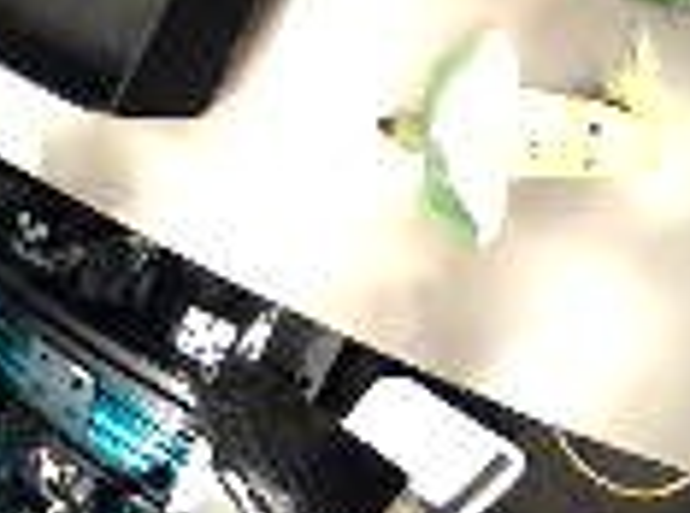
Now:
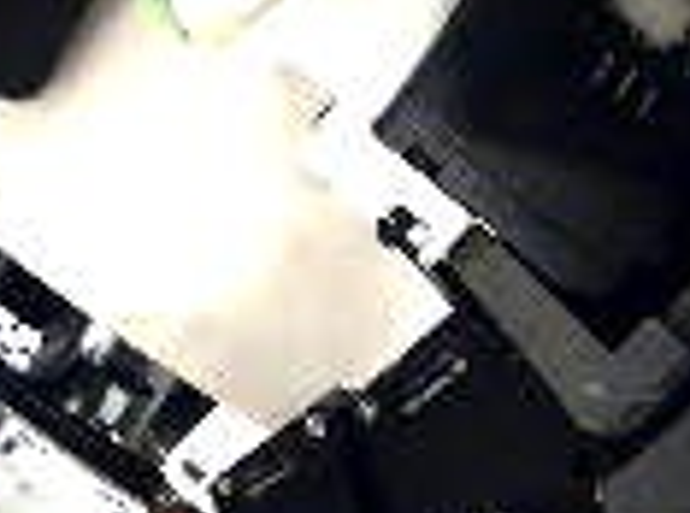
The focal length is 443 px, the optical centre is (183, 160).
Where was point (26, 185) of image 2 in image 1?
[208, 192]
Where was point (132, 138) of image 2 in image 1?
[309, 133]
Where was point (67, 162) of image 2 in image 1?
[247, 164]
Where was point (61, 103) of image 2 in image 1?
[239, 108]
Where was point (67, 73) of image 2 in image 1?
[240, 81]
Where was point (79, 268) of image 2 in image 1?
[271, 261]
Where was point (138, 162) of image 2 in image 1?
[318, 153]
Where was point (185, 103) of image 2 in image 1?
[355, 93]
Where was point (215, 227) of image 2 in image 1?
[399, 201]
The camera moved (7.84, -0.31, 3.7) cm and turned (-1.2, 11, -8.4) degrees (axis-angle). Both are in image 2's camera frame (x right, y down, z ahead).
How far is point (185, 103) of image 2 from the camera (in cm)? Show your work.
Same point in image 1: (355, 93)
Lens distortion: too large to triangulate
Depth by eye ≈ 33.4 cm
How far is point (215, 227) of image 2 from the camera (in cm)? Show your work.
Same point in image 1: (399, 201)
Lens distortion: too large to triangulate
Depth by eye ≈ 32.9 cm
